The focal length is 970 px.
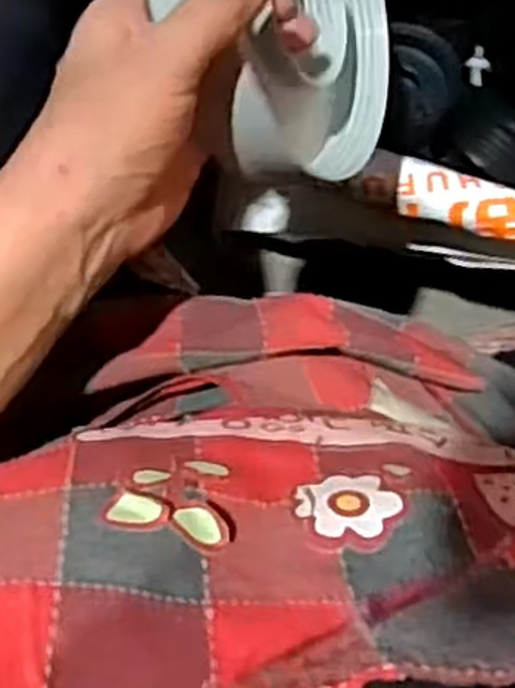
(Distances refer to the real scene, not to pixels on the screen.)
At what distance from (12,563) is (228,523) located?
0.185 ft

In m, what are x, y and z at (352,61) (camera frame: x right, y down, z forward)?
(0.048, -0.142, 0.479)

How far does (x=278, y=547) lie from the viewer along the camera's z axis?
26.2cm

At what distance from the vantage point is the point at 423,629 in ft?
0.636

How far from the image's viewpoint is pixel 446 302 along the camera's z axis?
0.807 m

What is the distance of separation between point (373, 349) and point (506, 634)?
25.1 cm

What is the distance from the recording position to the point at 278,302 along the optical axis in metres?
0.439

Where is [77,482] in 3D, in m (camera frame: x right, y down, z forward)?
(-0.048, 0.037, 0.269)

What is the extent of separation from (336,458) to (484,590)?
98 mm

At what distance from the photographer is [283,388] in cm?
43.0

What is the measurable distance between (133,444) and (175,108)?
11.3 centimetres

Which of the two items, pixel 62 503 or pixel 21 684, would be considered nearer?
pixel 21 684

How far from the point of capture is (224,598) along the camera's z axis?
0.245 m

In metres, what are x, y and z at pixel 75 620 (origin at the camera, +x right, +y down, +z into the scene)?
(-0.041, 0.062, 0.228)

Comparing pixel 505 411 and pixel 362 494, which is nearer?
pixel 362 494

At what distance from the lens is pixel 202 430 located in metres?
0.306

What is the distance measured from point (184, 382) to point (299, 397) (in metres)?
0.053

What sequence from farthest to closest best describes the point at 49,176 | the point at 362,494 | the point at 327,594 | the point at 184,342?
the point at 184,342, the point at 49,176, the point at 362,494, the point at 327,594

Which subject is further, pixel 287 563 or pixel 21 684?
pixel 287 563

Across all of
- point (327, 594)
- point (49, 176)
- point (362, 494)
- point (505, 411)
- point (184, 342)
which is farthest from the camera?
point (505, 411)

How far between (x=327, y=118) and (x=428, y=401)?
0.148 m

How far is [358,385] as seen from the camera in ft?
1.455

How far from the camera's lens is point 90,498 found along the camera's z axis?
10.28 inches
